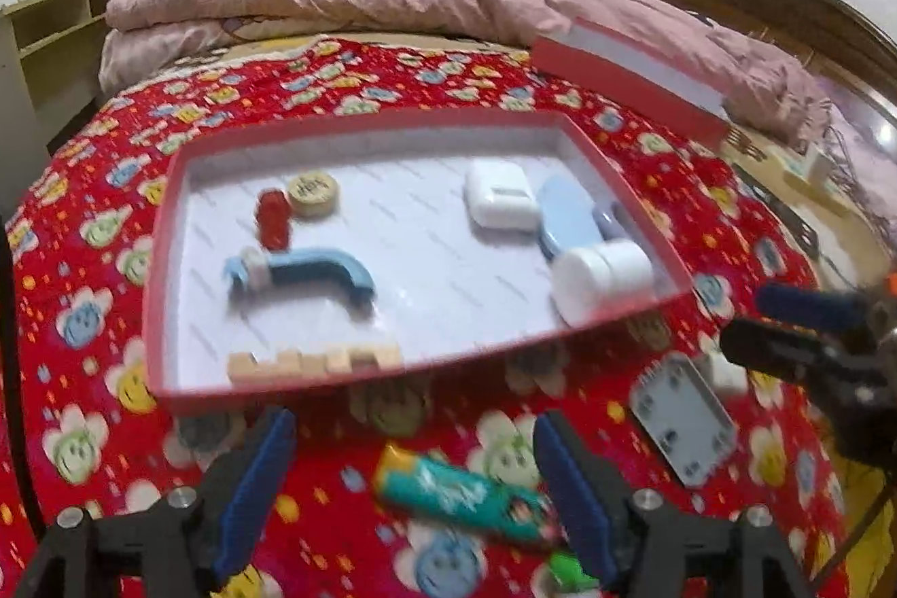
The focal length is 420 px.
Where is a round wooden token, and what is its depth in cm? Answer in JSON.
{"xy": [312, 195], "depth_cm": 22.8}
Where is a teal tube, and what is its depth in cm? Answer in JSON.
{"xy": [463, 504], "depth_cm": 14.9}
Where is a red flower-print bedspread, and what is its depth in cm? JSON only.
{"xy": [110, 222], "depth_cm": 22.2}
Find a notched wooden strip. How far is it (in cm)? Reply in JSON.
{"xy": [314, 363], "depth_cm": 17.5}
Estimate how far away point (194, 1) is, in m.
0.528
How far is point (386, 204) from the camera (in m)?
0.247
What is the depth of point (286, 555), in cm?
13.9
